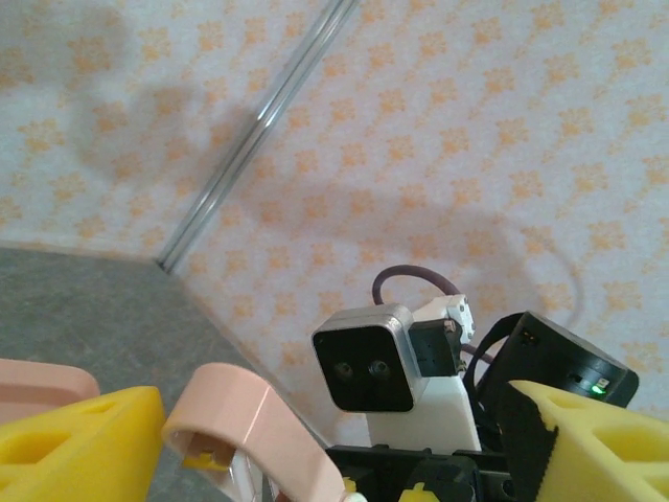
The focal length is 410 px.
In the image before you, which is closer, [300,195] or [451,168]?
[451,168]

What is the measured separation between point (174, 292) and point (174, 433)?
725 millimetres

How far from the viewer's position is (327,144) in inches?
31.41

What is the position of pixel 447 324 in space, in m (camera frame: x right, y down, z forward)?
(0.048, 0.029, 0.165)

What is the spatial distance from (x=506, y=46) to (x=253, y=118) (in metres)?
0.479

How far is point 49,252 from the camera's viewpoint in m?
0.621

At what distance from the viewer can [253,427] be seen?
0.087m

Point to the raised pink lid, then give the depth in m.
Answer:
[251,419], 0.087 m

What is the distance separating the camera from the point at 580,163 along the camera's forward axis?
25.15 inches

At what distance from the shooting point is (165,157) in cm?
72.5

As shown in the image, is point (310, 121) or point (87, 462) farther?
point (310, 121)

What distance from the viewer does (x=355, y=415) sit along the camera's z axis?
732mm

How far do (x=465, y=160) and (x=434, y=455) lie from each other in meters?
0.617

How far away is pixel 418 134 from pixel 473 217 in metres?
0.178

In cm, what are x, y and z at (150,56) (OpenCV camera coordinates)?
(-25.9, -28.1, 58.8)

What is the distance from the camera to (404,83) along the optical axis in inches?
29.57

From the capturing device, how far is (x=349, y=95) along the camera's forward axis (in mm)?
788

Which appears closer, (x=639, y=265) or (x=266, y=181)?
(x=639, y=265)
